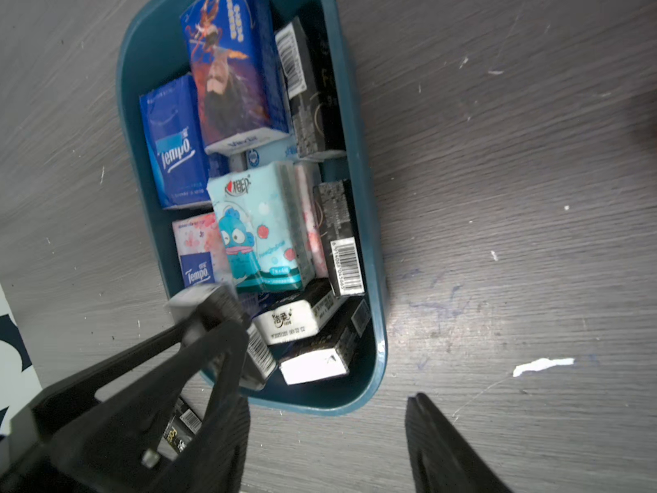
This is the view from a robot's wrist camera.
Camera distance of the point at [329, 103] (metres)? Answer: Maybe 0.155 m.
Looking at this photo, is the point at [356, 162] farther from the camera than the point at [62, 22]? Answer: no
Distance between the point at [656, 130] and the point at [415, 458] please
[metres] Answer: They're about 0.180 m apart.
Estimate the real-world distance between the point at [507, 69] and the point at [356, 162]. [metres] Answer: It's about 0.103 m.
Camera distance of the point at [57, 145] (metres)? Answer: Close to 0.373 m.
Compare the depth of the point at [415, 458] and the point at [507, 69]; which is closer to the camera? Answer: The point at [415, 458] is nearer.
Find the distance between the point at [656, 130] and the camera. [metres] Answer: I'd say 0.131 m.
